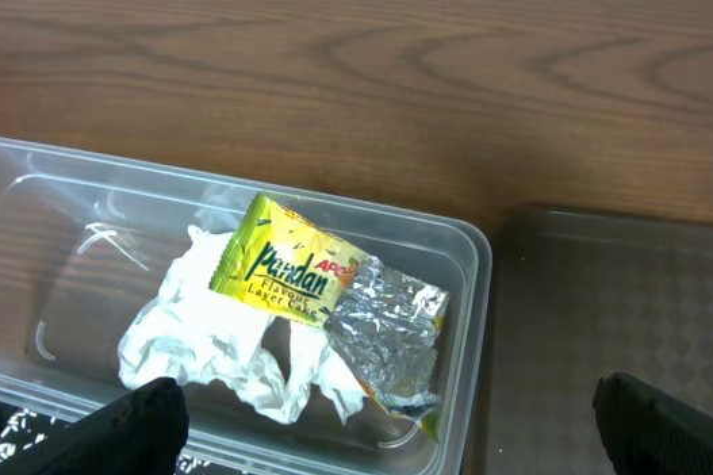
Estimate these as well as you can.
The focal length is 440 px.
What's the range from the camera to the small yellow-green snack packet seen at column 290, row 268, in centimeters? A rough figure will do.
24 cm
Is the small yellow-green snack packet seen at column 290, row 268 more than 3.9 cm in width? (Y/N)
Y
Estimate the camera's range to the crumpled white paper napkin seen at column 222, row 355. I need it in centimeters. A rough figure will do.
25 cm
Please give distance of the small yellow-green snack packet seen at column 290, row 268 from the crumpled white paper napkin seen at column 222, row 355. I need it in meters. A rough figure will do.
0.07 m
